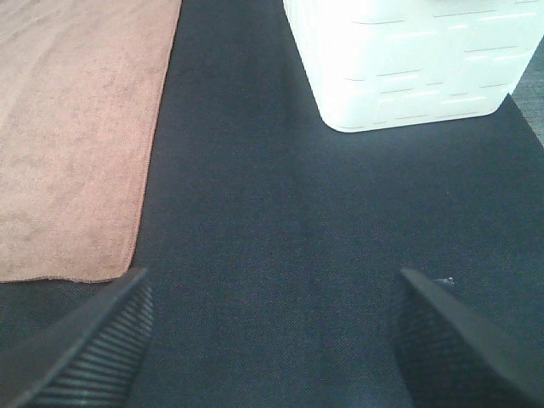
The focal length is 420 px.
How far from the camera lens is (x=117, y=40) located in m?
0.582

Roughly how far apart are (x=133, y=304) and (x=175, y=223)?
0.976 ft

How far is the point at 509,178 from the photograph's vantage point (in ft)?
1.333

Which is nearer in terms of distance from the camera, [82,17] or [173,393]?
[173,393]

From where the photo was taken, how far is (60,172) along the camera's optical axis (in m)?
0.448

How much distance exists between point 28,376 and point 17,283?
36.3 cm

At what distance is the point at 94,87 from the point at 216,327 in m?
0.346

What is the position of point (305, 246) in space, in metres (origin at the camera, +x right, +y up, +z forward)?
(0.029, -0.050, 0.374)

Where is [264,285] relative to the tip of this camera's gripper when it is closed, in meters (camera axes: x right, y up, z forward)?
(-0.006, -0.049, 0.235)

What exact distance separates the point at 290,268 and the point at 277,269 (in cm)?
1.1

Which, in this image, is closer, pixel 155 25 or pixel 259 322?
pixel 259 322

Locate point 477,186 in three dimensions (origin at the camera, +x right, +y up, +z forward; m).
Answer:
(0.193, 0.003, 0.403)

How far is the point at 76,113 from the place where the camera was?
50.0cm

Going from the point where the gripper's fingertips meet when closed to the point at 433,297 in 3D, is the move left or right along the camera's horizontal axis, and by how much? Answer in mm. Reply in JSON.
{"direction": "right", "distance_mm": 38}

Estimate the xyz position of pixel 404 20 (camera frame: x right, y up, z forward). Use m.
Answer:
(0.106, 0.136, 0.346)

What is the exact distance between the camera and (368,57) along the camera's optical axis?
37.2 cm

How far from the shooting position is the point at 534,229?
0.374 meters

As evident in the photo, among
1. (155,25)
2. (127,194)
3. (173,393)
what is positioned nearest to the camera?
(173,393)

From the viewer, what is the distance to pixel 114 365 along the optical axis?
0.096m

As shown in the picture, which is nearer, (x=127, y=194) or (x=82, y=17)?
(x=127, y=194)

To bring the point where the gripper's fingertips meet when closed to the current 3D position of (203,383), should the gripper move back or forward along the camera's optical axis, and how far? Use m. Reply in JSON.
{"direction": "forward", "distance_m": 0.193}

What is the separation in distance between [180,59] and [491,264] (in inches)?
16.74

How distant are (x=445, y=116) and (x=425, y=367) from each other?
0.395 meters

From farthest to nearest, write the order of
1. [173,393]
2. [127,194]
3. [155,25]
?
[155,25] > [127,194] > [173,393]

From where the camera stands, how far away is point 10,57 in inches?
22.60

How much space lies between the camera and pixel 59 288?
0.370 metres

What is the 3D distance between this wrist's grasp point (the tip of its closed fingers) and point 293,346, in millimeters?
222
